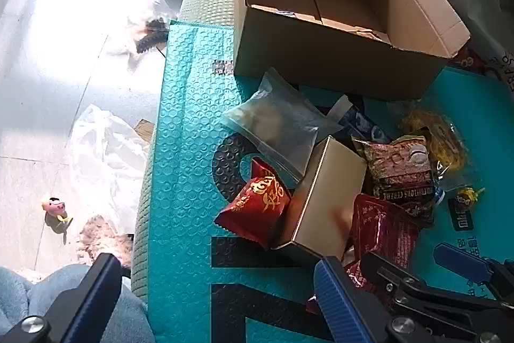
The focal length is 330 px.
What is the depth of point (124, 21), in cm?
95.4
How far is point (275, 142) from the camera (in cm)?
27.6
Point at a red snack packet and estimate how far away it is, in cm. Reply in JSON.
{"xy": [253, 215], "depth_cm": 23.4}
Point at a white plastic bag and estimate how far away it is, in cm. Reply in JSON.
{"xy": [108, 155], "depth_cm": 53.9}
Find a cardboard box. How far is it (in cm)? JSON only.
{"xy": [318, 215], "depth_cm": 23.0}
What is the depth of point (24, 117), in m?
0.760
